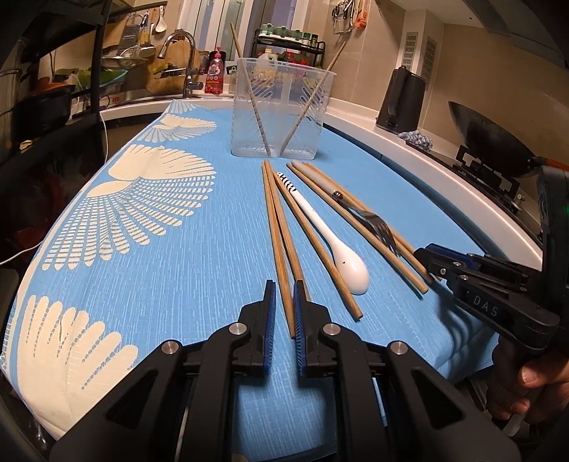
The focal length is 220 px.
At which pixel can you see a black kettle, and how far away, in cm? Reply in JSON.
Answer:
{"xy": [402, 99], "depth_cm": 54.6}

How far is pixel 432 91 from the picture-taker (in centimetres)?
72.7

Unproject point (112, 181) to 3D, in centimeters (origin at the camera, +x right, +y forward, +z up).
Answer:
(-20.1, 19.5, 5.9)

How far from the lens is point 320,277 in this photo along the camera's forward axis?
0.479ft

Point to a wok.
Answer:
(492, 142)

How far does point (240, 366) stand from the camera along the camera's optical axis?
6.4 cm

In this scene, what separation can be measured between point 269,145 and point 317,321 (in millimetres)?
299

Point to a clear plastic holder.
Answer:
(282, 108)

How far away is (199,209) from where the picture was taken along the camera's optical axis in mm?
191

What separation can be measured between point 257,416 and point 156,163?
0.300 meters

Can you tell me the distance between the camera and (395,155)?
1.317 ft

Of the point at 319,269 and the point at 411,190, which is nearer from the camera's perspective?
the point at 319,269

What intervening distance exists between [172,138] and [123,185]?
0.655ft

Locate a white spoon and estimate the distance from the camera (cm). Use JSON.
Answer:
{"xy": [342, 255], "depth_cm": 15.3}

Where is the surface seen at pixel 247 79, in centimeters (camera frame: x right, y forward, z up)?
(-5.3, 25.3, 21.3)

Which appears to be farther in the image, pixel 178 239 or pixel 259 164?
pixel 259 164

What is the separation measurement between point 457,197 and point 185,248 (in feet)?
1.253

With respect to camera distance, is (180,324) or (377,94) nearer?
(180,324)

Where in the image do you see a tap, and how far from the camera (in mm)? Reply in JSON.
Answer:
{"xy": [189, 77], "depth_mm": 844}

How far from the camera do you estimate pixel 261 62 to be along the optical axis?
0.783 ft

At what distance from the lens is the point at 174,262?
13.6 centimetres

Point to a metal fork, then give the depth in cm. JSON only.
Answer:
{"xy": [370, 219], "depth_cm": 19.6}

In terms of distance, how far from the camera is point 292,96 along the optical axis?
0.934ft
